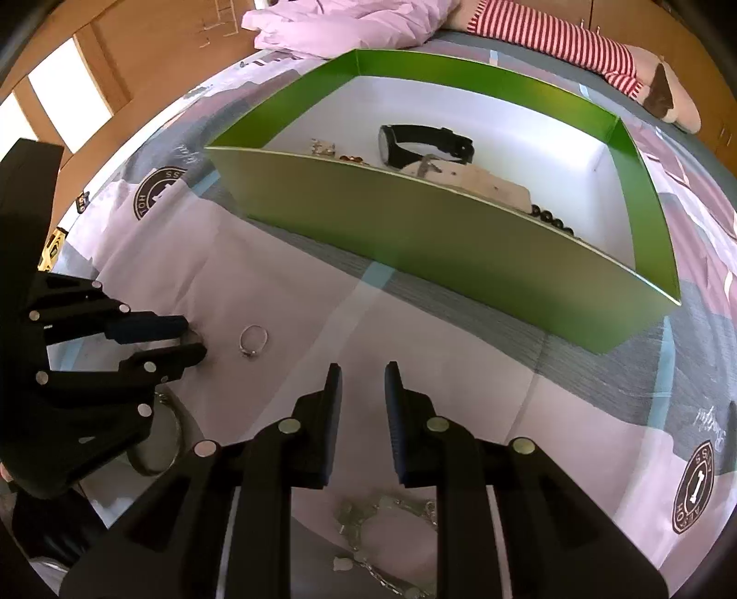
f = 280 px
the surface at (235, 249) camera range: 7.5 inches.
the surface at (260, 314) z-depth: 6.5 inches.
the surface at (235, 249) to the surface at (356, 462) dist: 6.4 inches.
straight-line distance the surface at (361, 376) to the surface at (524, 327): 3.7 inches.
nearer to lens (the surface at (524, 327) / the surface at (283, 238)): The surface at (524, 327).
